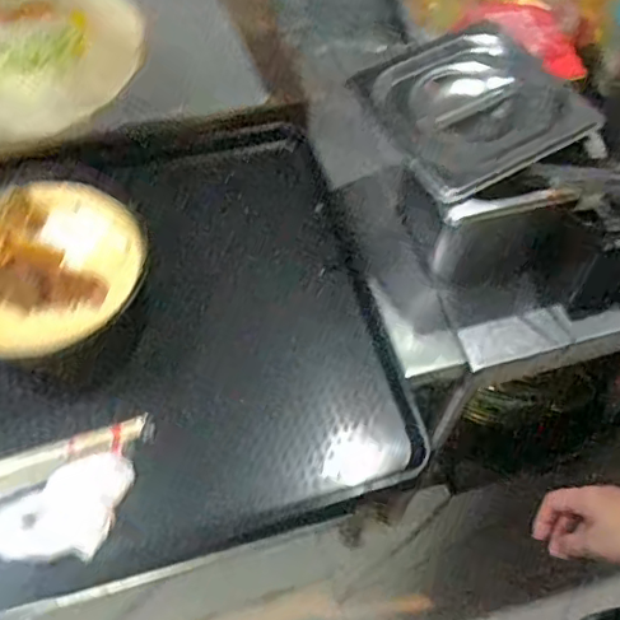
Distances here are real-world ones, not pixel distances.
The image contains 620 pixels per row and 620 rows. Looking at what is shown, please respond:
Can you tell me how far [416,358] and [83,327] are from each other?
30.3 cm

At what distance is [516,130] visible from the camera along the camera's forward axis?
2.092ft

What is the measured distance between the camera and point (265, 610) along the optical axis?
1.33m

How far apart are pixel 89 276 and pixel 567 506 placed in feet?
1.50

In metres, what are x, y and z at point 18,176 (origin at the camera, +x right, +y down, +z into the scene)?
(-0.283, -0.130, 0.714)

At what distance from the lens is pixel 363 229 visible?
733 millimetres

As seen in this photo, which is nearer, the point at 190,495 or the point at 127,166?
the point at 190,495

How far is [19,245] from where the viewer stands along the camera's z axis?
0.63 meters

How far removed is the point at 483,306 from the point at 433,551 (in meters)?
0.78

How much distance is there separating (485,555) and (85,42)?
109.5cm

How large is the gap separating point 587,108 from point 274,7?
1.440 feet

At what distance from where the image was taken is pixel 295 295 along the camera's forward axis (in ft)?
2.31

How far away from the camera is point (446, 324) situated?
70.1 cm

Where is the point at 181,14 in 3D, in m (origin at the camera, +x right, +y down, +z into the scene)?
(-0.149, -0.344, 0.851)

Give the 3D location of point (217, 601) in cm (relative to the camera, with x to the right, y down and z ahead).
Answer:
(-17.1, 54.4, 132.9)

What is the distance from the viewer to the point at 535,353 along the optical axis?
2.236 feet

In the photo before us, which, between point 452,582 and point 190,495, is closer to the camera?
point 190,495

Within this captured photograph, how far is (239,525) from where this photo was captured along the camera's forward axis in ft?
1.97

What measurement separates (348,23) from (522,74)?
0.32 m

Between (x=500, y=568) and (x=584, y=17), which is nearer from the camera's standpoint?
(x=584, y=17)

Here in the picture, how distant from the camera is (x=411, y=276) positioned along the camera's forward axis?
0.72m

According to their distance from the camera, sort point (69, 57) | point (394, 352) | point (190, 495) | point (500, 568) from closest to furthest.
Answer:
point (190, 495)
point (394, 352)
point (69, 57)
point (500, 568)

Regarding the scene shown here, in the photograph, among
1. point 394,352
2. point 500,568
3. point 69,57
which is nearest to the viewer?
point 394,352
